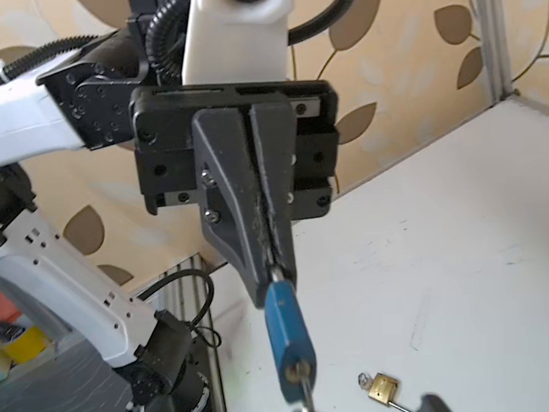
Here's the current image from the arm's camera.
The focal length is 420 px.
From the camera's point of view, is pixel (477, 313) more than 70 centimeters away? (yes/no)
No
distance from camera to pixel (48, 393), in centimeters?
Approximately 76.9 centimeters
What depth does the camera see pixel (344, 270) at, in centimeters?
Approximately 68.2 centimeters
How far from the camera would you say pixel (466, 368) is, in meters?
Approximately 0.488 meters
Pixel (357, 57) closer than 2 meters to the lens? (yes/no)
Yes
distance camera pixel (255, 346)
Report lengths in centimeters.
Approximately 65.0 centimeters
